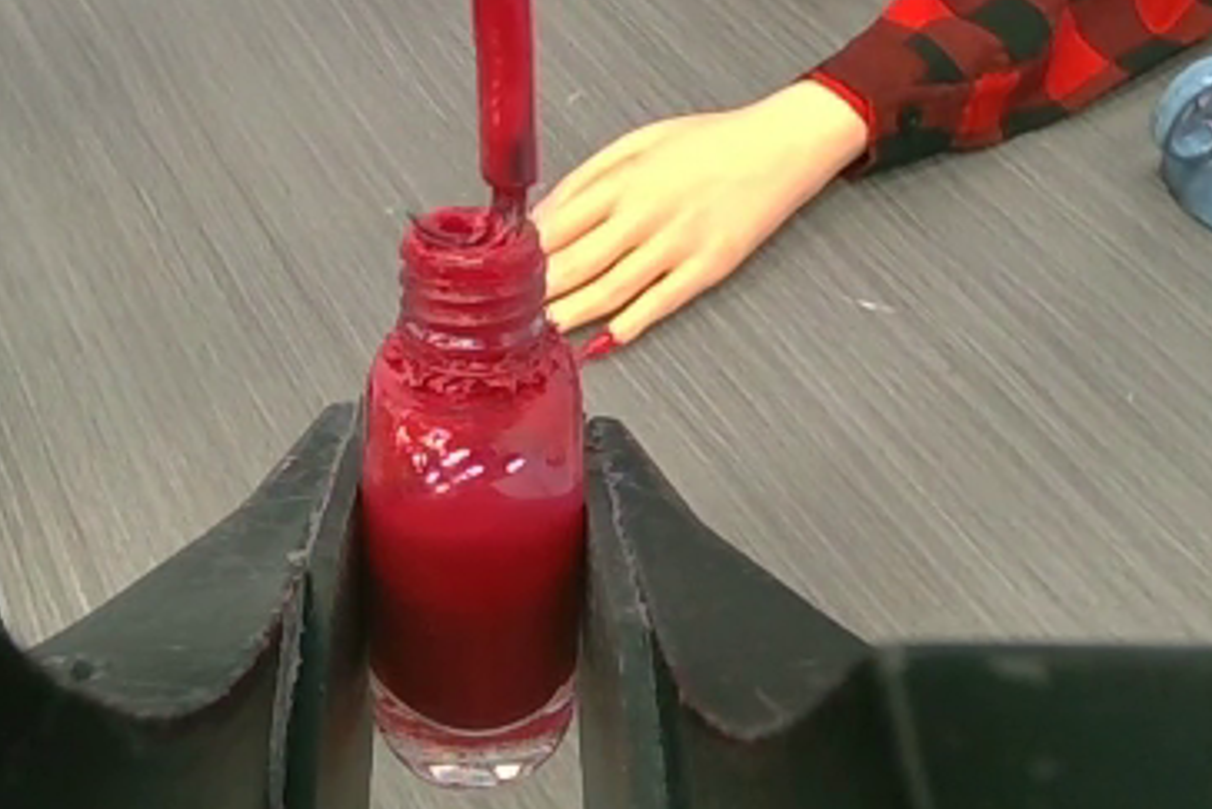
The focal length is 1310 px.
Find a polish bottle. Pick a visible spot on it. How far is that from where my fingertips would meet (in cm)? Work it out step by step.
Where the fingertips would meet: pixel (483, 442), depth ≈ 14.9 cm
Polish bottle: pixel (477, 401), depth ≈ 11.0 cm
Ahead = object depth − fingertip depth = 11.0 − 14.9 = -3.9 cm
Right of the fingertips ≈ 0.0 cm
Down from the fingertips ≈ -0.8 cm
Distance = √(ahead² + right² + down²) = √((-3.9)² + 0.0² + (-0.8)²) = 4.0 cm
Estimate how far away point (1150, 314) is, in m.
0.56
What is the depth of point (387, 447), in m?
0.11
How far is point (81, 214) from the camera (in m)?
0.62
